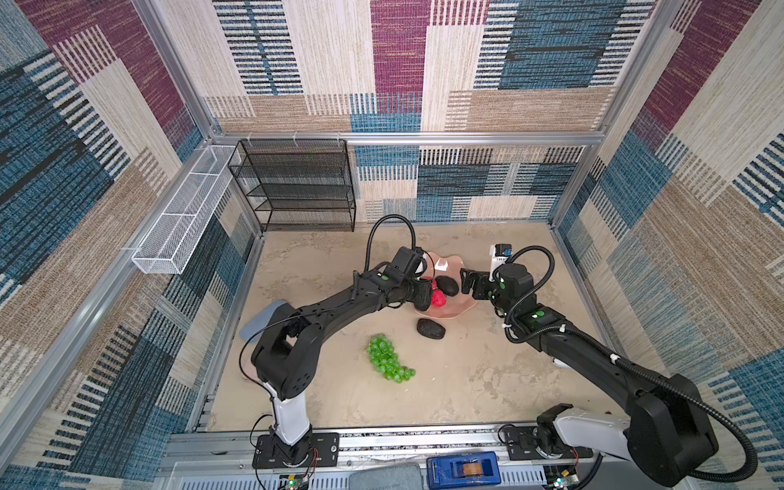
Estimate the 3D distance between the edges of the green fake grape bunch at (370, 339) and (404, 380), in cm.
14.3
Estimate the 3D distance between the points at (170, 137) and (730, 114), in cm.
125.4
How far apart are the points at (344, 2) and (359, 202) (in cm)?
60.9
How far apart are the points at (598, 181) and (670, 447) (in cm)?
83.3
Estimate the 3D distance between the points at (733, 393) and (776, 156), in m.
0.454
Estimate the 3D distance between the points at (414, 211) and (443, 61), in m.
0.542
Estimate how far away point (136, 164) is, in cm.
68.8
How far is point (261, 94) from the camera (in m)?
0.870
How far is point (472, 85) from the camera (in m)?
0.861
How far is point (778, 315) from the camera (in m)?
0.540
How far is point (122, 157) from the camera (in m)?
0.654
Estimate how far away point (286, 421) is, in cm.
58.1
